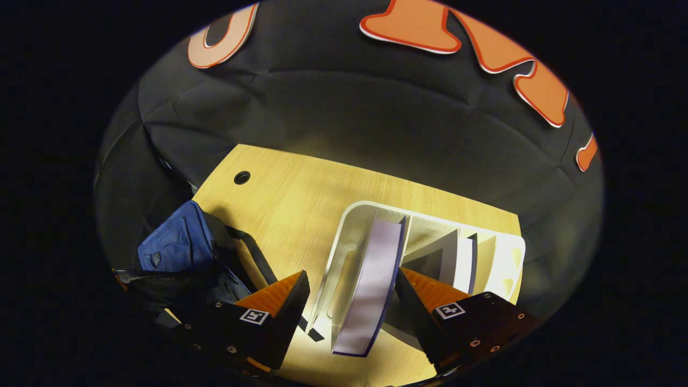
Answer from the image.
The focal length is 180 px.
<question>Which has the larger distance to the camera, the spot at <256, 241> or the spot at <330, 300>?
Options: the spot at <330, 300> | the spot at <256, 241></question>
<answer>the spot at <256, 241></answer>
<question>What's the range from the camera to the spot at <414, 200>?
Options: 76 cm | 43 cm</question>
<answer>43 cm</answer>
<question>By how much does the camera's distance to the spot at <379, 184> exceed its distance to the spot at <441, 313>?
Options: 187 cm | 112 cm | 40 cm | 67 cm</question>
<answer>40 cm</answer>
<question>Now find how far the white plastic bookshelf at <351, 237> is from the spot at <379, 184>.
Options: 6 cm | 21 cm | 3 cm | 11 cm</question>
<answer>21 cm</answer>
